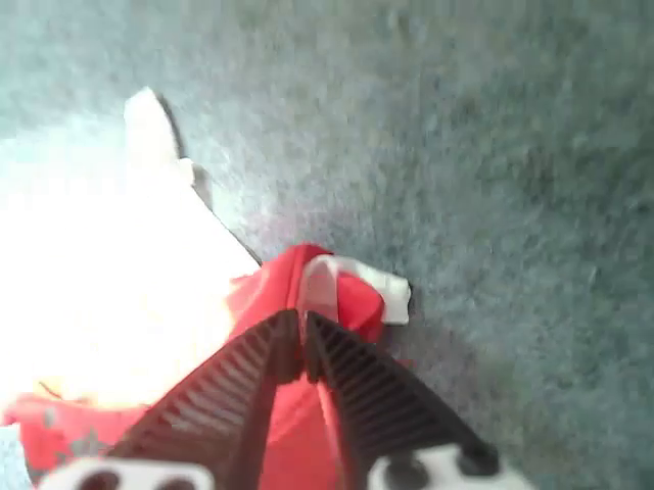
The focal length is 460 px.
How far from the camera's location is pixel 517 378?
0.754 feet

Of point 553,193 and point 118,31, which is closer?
point 553,193

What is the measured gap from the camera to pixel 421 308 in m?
0.243

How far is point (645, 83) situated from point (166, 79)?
254 mm

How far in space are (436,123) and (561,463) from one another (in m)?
0.179

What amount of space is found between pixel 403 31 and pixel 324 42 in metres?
0.042

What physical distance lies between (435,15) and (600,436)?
8.66 inches

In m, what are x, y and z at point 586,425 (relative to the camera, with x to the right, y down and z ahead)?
(0.125, 0.086, 0.221)

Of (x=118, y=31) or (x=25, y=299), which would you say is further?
(x=25, y=299)

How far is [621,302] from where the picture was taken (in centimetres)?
21.5

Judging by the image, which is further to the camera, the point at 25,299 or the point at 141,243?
the point at 25,299

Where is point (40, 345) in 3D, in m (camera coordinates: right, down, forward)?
(-0.198, 0.070, 0.321)

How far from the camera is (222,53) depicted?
10.63 inches

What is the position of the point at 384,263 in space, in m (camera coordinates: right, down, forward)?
(0.032, 0.010, 0.248)

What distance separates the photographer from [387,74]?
24.2cm

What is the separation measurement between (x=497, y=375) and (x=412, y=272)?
0.066 metres

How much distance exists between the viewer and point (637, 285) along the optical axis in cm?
21.3

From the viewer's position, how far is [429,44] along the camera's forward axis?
0.235m

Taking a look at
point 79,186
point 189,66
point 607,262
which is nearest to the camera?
point 607,262

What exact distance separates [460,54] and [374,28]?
4.7cm

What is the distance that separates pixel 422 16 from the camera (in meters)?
0.235

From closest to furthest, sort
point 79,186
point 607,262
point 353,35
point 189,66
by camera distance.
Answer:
point 607,262, point 353,35, point 189,66, point 79,186

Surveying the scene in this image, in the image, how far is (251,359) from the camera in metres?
0.110
